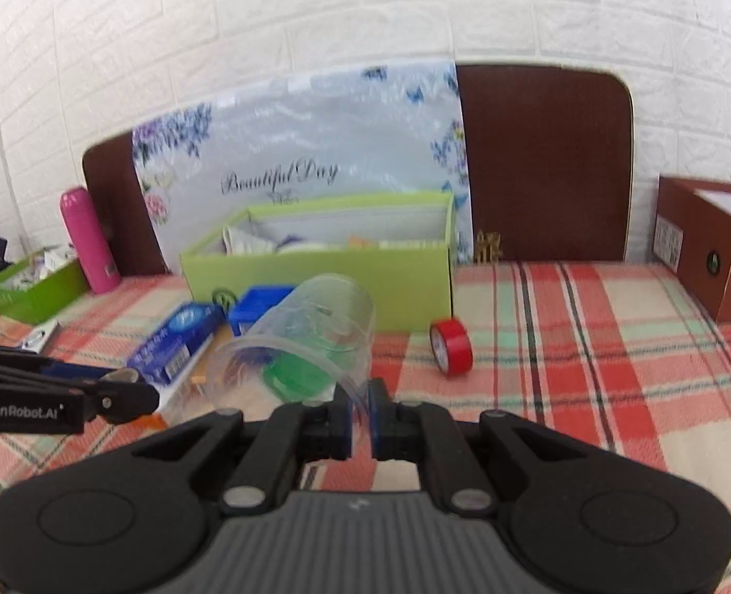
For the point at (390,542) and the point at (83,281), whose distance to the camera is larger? point at (83,281)
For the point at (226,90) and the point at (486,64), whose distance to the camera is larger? point at (226,90)
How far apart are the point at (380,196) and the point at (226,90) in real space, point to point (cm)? 26.7
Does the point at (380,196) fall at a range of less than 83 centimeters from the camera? Yes
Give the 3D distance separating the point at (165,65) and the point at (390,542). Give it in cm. 63.5
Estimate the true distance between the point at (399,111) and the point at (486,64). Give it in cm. 11.7
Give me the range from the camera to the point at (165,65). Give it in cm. 45.1
